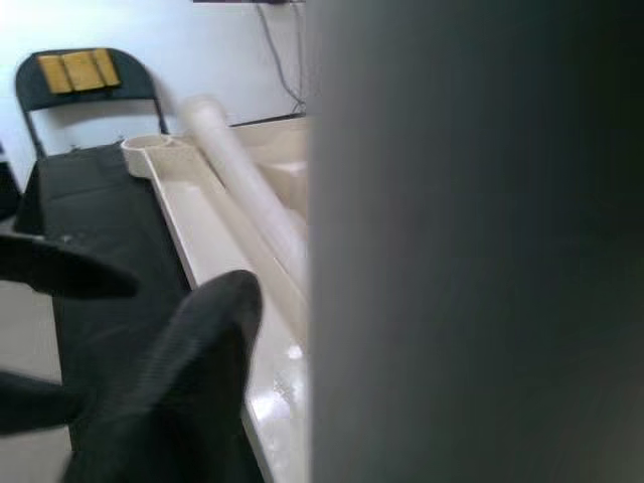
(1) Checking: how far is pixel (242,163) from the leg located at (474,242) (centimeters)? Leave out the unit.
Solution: 39.0
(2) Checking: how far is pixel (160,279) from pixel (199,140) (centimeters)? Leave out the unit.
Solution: 19.7
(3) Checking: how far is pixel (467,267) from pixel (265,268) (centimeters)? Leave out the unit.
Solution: 27.2
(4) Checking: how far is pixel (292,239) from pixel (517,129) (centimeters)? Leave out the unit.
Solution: 25.4
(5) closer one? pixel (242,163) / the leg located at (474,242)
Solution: leg located at (474,242)
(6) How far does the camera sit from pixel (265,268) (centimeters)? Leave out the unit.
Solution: 32.6
